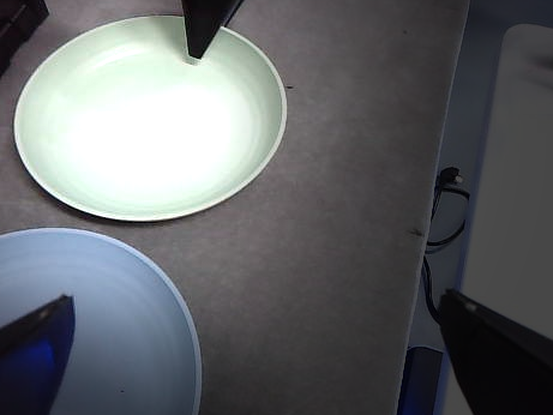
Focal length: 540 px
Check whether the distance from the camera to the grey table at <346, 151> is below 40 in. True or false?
true

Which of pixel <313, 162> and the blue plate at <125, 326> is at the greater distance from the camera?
Pixel <313, 162> lies farther out.

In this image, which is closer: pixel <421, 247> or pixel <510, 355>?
Pixel <510, 355> sits closer.

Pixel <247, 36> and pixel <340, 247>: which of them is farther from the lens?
Pixel <247, 36>.

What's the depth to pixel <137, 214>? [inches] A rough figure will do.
Its depth is about 15 in.

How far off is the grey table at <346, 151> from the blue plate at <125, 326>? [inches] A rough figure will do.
Just about 8 in.

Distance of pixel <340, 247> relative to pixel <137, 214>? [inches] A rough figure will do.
I get 6 in.

